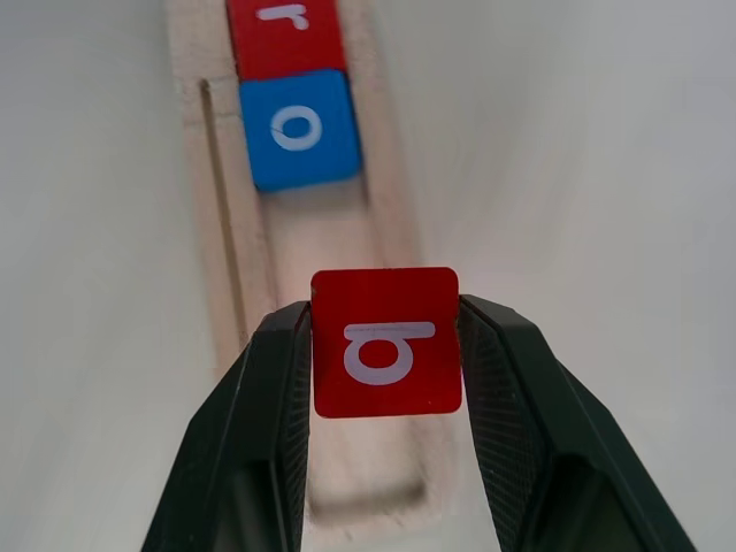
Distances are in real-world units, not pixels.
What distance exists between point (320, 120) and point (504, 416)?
103 millimetres

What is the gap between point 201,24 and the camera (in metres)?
0.148

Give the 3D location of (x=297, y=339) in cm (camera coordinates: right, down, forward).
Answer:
(-1.1, 1.1, 7.8)

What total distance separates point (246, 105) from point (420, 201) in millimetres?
61

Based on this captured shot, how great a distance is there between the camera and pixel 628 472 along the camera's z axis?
0.190 ft

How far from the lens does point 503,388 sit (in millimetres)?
70

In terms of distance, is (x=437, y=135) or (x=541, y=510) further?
(x=437, y=135)

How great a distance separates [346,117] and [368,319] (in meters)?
0.070

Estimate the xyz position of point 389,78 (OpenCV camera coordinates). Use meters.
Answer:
(0.009, -0.065, 0.148)

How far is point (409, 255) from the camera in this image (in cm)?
14.3

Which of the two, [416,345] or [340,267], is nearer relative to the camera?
[416,345]

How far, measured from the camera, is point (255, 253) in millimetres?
142

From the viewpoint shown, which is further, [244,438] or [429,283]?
[429,283]

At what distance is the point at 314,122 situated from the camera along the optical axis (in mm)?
138

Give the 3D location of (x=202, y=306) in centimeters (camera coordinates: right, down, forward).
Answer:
(-5.1, 1.0, 14.5)

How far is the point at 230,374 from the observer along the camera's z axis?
0.070 metres

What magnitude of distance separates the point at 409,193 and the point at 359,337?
63 mm

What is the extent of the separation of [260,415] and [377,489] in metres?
0.090

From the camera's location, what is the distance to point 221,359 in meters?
0.140

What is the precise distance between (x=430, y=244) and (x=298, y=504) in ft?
0.303

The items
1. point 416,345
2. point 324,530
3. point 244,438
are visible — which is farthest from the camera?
point 324,530

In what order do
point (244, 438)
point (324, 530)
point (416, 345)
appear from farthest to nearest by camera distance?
point (324, 530) → point (416, 345) → point (244, 438)

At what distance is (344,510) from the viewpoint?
13.8cm
